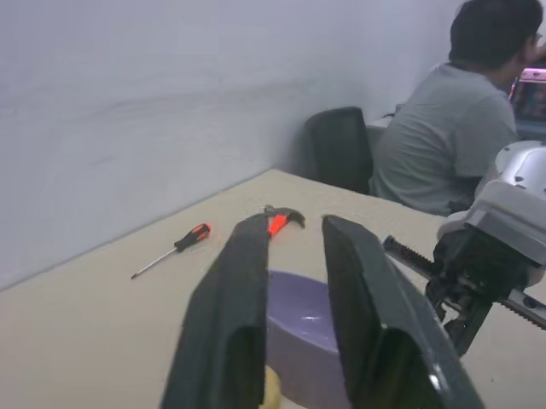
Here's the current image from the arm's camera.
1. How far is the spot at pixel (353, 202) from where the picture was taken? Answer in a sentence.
Seen from the camera, the spot at pixel (353, 202) lies at a depth of 0.816 m.
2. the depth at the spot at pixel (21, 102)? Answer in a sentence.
The distance from the camera to the spot at pixel (21, 102) is 0.485 m.
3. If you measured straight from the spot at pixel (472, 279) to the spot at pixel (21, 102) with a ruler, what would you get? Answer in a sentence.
The distance of the spot at pixel (472, 279) from the spot at pixel (21, 102) is about 0.597 m.
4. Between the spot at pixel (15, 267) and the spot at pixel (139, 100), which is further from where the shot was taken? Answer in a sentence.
Between the spot at pixel (15, 267) and the spot at pixel (139, 100), the one that lies farther from the camera is the spot at pixel (139, 100).
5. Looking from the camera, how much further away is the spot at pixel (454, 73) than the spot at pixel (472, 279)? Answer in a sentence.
The depth of the spot at pixel (454, 73) exceeds that of the spot at pixel (472, 279) by 0.693 m.
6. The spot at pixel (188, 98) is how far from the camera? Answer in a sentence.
From the lens, the spot at pixel (188, 98) is about 0.703 m away.
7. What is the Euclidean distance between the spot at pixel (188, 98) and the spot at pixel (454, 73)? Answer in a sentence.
The spot at pixel (188, 98) and the spot at pixel (454, 73) are 0.708 m apart.
